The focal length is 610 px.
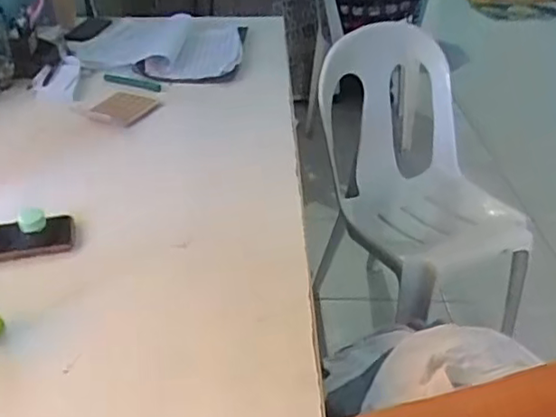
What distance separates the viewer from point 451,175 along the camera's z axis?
1.552 m

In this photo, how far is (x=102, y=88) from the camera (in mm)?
1351

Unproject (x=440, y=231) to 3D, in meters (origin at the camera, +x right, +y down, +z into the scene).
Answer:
(0.375, 0.052, 1.451)

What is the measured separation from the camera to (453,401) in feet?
1.549

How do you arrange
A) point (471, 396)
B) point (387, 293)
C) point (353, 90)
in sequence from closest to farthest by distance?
point (471, 396)
point (353, 90)
point (387, 293)

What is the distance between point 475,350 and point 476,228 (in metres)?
0.640

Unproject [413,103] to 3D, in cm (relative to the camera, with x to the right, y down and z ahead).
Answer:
(42.2, -32.9, 194.5)

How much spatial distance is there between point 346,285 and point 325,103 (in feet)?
1.999

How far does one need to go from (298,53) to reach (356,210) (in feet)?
2.627

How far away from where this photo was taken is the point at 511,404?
0.449 m

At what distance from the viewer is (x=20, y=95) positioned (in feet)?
4.223

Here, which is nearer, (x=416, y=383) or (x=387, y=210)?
(x=416, y=383)

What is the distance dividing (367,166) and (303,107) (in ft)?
3.092

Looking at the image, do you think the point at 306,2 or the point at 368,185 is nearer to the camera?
the point at 368,185

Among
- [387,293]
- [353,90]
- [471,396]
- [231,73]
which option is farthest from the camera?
[387,293]

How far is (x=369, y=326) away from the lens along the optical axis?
1.801 metres

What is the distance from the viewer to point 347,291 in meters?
1.730

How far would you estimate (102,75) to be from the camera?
55.25 inches

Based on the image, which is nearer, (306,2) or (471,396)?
(471,396)

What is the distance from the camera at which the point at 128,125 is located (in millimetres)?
1214

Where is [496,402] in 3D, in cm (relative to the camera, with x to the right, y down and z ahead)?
(15.6, 13.9, 45.4)

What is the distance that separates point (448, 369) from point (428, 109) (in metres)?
1.508

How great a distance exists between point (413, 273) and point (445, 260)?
7.8 cm
